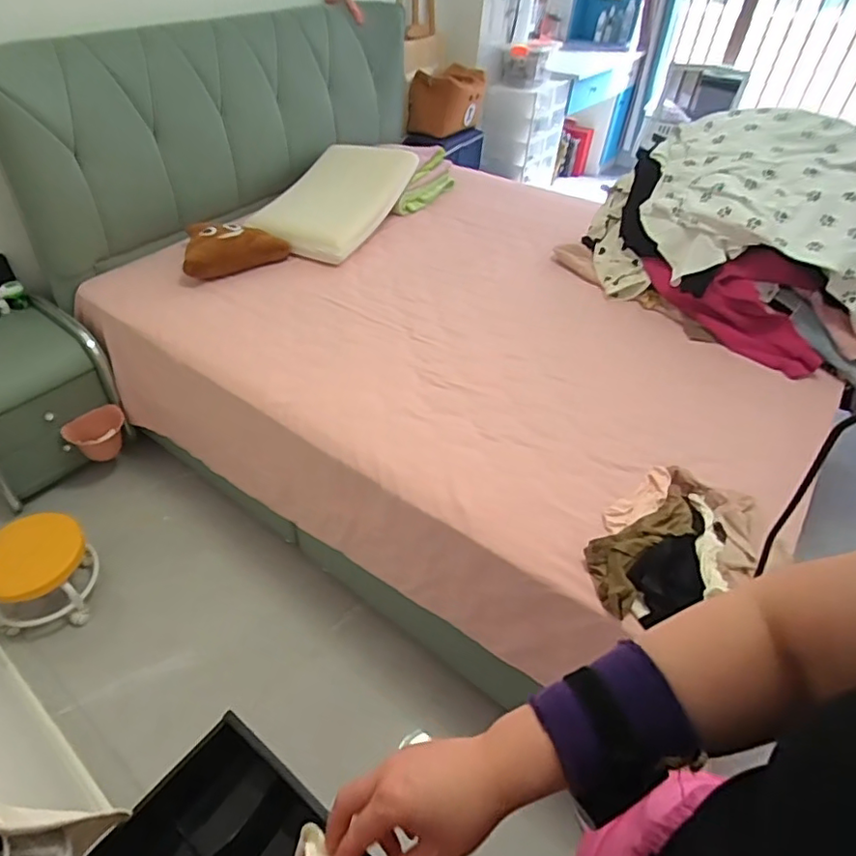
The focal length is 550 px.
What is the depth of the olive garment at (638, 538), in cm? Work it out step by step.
Edge pixels: (685, 496), (596, 593)
Actual span: about 24.0 cm
Apparent span = sqrt((685 - 596)^2 + (593 - 496)^2) = 132 px
Distance from the camera = focal length * actual span / apparent span = 550 * 24.0 / 132 = 100.0 cm
